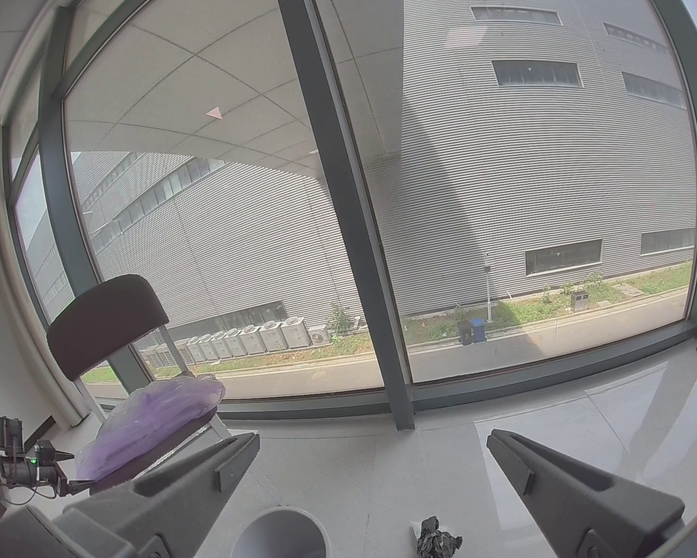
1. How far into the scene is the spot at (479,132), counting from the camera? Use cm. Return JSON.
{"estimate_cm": 57.7}
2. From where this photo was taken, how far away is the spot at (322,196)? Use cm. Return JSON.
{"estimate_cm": 73.4}
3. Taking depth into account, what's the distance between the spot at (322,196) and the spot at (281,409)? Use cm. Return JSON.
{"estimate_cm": 84.9}
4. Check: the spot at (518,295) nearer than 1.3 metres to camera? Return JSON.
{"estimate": true}
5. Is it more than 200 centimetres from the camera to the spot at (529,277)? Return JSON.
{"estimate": false}
